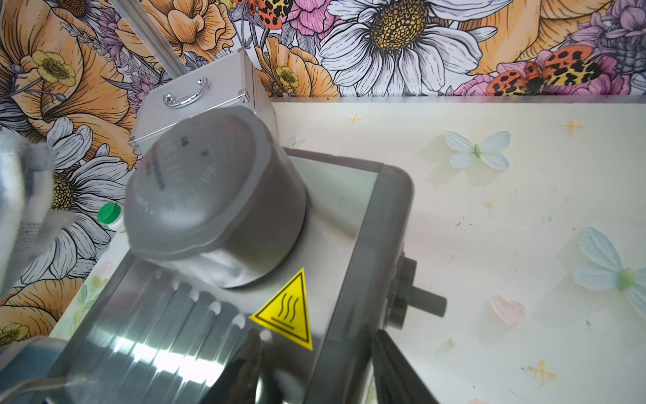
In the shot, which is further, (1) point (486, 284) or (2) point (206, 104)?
(2) point (206, 104)

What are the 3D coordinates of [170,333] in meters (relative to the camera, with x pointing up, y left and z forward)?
(-0.062, 0.080, 0.122)

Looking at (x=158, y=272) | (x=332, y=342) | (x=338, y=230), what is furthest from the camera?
(x=158, y=272)

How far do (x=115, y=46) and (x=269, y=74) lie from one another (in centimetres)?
35.9

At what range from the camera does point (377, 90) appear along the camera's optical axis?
55.9cm

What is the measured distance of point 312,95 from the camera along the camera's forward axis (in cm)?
63.9

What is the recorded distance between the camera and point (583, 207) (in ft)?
1.110

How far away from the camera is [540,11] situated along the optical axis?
352 millimetres

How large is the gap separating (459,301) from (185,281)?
35.3cm

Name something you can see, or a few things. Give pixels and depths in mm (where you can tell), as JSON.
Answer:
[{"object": "yellow warning sticker", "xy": [289, 310], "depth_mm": 104}, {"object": "grey domed knob", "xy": [209, 189], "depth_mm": 85}, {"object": "green-capped bottle", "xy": [108, 211]}]

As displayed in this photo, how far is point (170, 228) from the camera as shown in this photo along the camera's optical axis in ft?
0.275

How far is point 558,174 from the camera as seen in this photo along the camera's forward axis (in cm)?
36.7

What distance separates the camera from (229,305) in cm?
11.6

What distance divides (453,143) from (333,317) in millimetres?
457

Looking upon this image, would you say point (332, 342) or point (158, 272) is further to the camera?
point (158, 272)

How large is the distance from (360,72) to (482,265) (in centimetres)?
45.1

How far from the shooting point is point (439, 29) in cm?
41.2

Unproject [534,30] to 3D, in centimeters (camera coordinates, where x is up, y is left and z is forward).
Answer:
(27.7, -35.8, 37.3)
